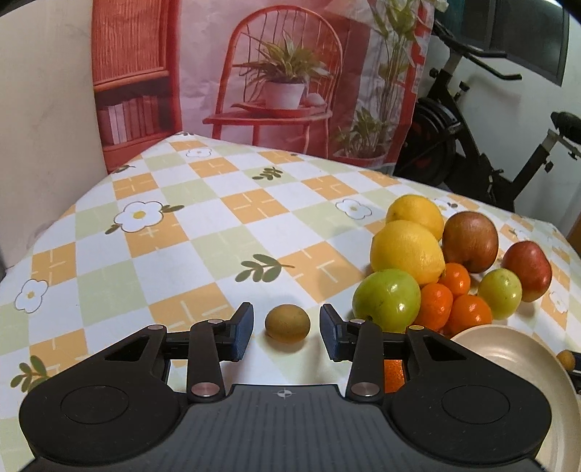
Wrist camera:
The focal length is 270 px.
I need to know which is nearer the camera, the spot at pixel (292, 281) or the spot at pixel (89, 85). spot at pixel (292, 281)
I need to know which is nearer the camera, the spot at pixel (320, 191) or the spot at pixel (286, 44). spot at pixel (320, 191)
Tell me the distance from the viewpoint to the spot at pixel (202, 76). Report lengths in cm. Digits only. 56.8
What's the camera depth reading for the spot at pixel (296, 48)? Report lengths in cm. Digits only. 64.2
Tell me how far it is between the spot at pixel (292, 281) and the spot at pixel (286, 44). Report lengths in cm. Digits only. 72.5
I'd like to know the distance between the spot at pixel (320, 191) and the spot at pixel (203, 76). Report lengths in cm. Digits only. 50.1
